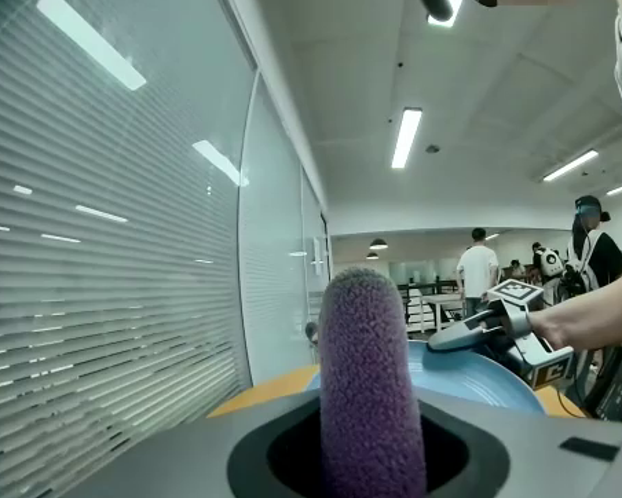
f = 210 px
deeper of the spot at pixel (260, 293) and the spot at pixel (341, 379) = The spot at pixel (260, 293).
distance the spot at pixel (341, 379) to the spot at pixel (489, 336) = 247 mm.
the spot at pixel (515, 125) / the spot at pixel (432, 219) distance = 2484 mm.
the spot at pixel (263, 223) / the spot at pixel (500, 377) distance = 1202 mm.
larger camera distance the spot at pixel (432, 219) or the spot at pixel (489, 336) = The spot at pixel (432, 219).
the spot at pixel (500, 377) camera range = 140 mm.
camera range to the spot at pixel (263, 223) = 1207 mm.
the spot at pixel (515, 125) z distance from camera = 2422 mm.
